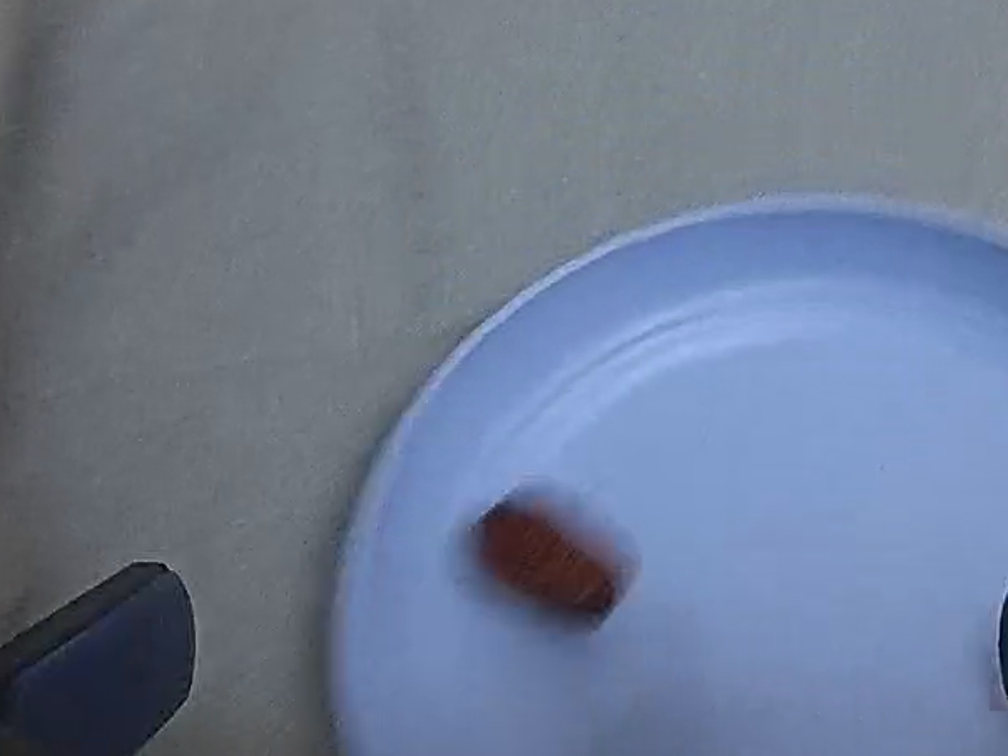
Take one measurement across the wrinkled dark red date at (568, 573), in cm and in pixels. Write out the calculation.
Actual span ~ 3.2 cm
Edges: (480, 518), (616, 603)
Span in pixels = sqrt((616 - 480)**2 + (603 - 518)**2) = 160 px
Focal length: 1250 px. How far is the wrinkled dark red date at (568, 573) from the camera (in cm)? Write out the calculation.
Depth = focal length * actual span / span in pixels = 1250 * 3.2 / 160 = 25.0 cm
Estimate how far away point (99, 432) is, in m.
0.279
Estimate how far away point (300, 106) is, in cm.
34.2
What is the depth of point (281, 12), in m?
0.367
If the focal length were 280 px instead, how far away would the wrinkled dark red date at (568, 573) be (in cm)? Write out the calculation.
Depth = focal length * actual span / span in pixels = 280 * 3.2 / 160 = 5.6 cm
